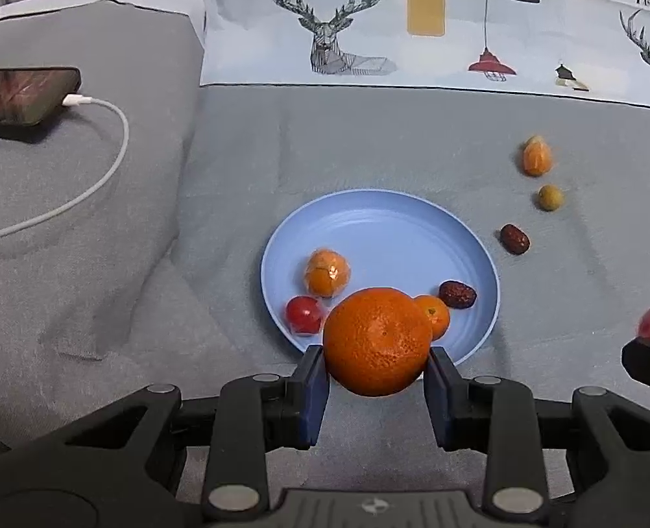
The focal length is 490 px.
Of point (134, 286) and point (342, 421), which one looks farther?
point (342, 421)

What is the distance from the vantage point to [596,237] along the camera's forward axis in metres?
0.46

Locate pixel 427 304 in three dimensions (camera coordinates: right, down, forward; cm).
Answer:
(7.9, 3.2, 37.1)

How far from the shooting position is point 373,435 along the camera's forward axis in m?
0.34

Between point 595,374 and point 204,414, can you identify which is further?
point 595,374

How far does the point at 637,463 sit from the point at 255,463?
0.202 ft

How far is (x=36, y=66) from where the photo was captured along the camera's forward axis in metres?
0.32

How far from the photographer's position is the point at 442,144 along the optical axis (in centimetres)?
55.3

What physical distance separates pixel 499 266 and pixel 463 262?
41mm

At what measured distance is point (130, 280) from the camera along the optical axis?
0.30 meters

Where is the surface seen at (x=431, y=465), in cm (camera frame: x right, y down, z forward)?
(7.4, 14.6, 32.2)

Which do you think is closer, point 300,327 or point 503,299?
point 300,327

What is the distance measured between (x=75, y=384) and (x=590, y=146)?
0.63 meters

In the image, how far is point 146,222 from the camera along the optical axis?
0.33 metres

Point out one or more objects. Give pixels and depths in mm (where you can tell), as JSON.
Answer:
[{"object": "dark date", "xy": [457, 294], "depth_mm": 393}, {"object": "small yellow fruit", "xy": [551, 198], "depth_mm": 481}, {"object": "blue plate", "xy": [387, 226], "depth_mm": 454}, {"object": "white charging cable", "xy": [89, 192]}, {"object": "wrapped orange", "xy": [536, 156], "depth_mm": 512}, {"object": "small red fruit", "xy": [304, 314], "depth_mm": 366}]

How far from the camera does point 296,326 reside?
367 mm

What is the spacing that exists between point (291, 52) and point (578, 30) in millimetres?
492

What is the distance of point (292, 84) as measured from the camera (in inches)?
24.32
